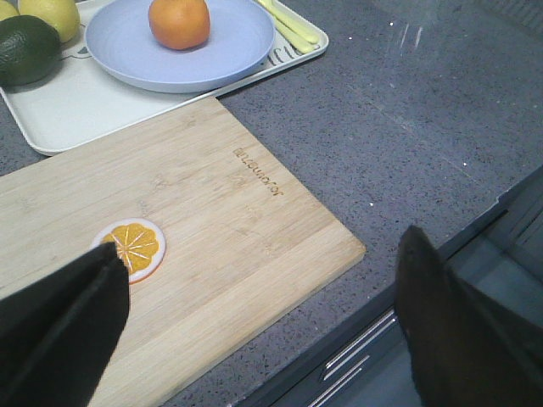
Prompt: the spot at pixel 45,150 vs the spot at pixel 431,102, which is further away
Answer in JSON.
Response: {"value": "spot at pixel 431,102"}

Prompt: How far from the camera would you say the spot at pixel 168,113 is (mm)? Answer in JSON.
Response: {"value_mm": 432}

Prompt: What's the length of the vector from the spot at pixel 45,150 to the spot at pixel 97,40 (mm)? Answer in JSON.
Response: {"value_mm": 176}

